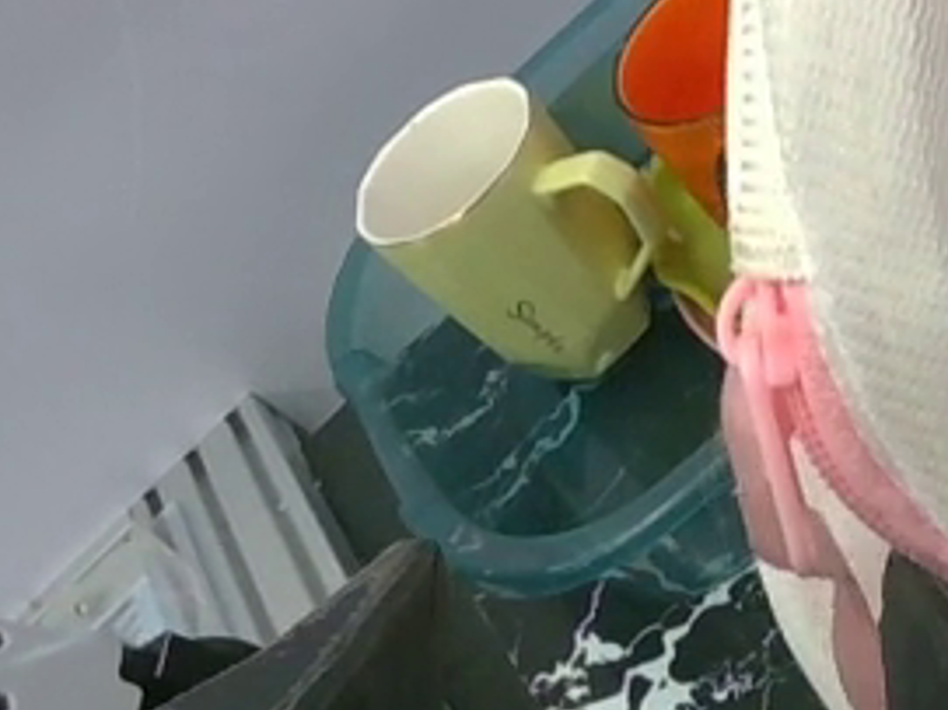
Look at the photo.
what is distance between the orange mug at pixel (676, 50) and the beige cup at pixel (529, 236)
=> 8.7 cm
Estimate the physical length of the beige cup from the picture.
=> 12.4 cm
